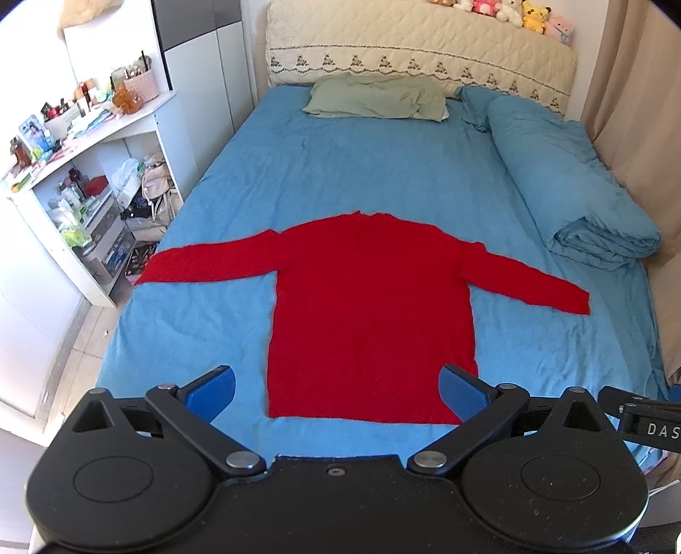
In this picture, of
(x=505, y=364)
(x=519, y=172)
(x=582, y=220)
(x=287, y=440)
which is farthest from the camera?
(x=519, y=172)

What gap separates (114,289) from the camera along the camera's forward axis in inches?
46.41

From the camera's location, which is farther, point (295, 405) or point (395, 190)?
point (395, 190)

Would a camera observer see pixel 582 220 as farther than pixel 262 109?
No

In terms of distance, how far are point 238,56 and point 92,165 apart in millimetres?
1021

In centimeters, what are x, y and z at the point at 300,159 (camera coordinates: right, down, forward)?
(-13.8, -47.7, 103.6)

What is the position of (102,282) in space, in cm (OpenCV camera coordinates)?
(-102.5, -5.1, 107.6)

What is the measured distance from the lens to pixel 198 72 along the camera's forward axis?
1.039 m

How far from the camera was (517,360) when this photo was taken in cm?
59.7

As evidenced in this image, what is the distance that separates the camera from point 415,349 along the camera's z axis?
2.035 feet

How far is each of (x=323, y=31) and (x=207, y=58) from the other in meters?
0.647

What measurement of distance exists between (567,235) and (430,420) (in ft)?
2.190

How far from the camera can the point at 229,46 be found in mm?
1228

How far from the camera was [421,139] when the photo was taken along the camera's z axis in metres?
1.140

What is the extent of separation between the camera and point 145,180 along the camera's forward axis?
101.5 cm

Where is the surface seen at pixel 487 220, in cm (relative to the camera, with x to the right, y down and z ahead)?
(44.7, -22.3, 85.6)

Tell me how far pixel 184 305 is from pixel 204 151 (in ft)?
2.971

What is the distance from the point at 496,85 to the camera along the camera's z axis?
1.311 metres

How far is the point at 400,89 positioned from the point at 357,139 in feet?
1.416

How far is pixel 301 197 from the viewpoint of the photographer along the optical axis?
0.905 metres

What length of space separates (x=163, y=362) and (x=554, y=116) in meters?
1.742

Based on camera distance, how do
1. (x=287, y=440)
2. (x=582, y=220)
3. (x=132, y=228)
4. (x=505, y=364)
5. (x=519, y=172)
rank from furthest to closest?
(x=132, y=228)
(x=519, y=172)
(x=582, y=220)
(x=505, y=364)
(x=287, y=440)

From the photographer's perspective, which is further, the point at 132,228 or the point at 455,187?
the point at 132,228
